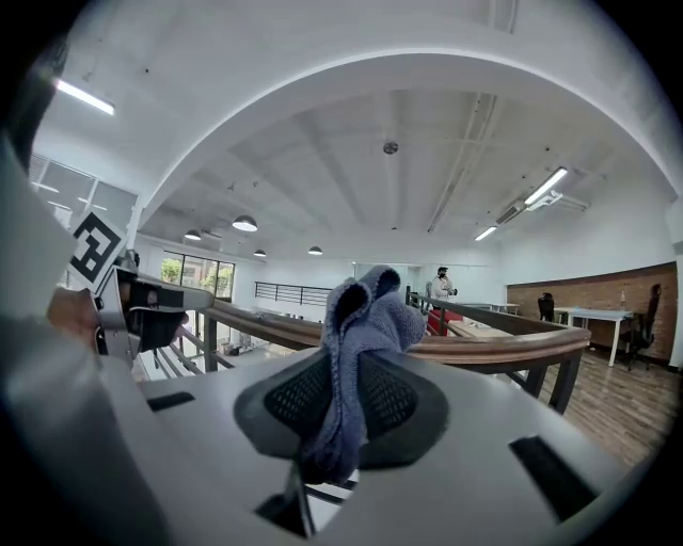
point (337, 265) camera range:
7.07 m
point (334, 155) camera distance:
2.88 m
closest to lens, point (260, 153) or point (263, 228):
point (260, 153)
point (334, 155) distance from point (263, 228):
4.87 m
